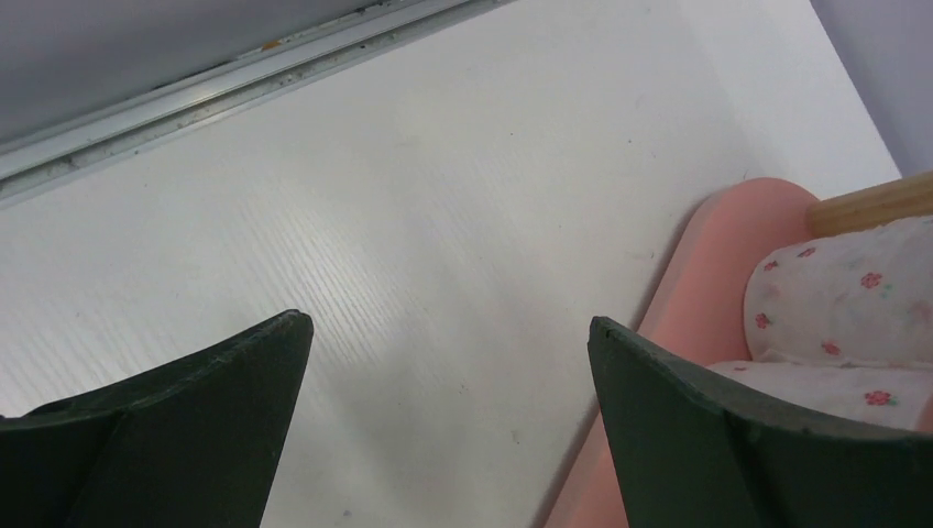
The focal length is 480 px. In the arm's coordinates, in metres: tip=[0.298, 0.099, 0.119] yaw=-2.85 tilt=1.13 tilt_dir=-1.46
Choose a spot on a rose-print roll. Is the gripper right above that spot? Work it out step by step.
Rose-print roll: pixel (841, 288)
Where the gripper would land: (378, 342)
Offset right in the picture ≈ 0.236 m
Offset up in the picture ≈ 0.032 m
Picture right, in the arm's axes = (cos(yaw), sin(yaw)) = (cos(-2.85), sin(-2.85)) = (-0.958, -0.287)
Picture up, in the arm's axes = (-sin(yaw), cos(yaw)) = (0.287, -0.958)
Move = offset right × picture right + offset up × picture up = 0.236 × (-0.958, -0.287) + 0.032 × (0.287, -0.958) = (-0.217, -0.098) m
New position = tip + move = (0.298, 0.099) + (-0.217, -0.098) = (0.081, 0.001) m
Distance to move = √((-0.217)² + (-0.098)²) = 0.238 m
Lined up (within 0.02 m)? 0.238 ≥ 0.02, so no
